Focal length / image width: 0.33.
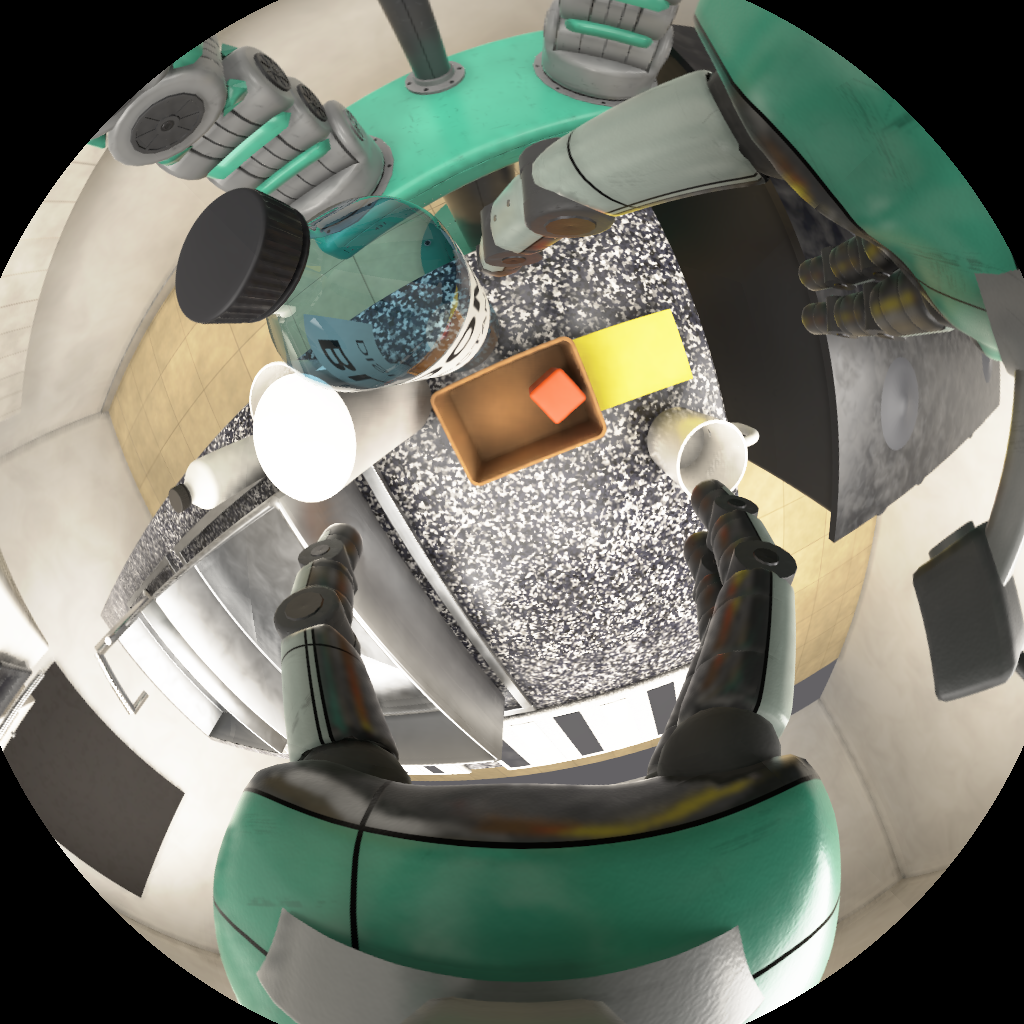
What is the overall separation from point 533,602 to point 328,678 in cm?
44.1

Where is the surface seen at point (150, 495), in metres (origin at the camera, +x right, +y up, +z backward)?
(-2.646, 0.121, -1.462)

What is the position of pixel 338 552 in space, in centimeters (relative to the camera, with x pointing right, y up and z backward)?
(-5.9, -1.4, -10.5)

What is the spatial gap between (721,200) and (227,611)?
125.1cm

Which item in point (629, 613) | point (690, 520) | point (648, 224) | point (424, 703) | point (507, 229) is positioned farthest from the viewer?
point (424, 703)

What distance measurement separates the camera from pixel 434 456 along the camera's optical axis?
392 millimetres

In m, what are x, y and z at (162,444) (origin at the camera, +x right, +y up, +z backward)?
(-2.224, 0.430, -1.302)

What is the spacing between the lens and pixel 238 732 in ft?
2.267

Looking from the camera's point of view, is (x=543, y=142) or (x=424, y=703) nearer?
(x=543, y=142)

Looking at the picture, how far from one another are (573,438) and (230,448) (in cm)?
39.5

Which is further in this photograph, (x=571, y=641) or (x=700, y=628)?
(x=571, y=641)

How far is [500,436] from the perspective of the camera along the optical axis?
376 mm

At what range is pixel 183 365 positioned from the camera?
3.643 ft

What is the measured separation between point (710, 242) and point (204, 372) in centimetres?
212.2

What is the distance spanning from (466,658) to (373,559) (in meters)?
0.237

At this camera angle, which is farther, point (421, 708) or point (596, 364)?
point (421, 708)

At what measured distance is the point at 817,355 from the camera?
33.7cm

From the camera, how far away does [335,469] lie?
0.200 metres

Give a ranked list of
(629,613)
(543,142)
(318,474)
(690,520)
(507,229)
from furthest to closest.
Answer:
(629,613), (690,520), (318,474), (507,229), (543,142)

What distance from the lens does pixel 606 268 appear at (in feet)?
0.958

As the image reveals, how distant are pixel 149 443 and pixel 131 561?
163.9cm

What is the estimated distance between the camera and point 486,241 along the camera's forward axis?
78 millimetres

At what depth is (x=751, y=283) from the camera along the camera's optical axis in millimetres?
403
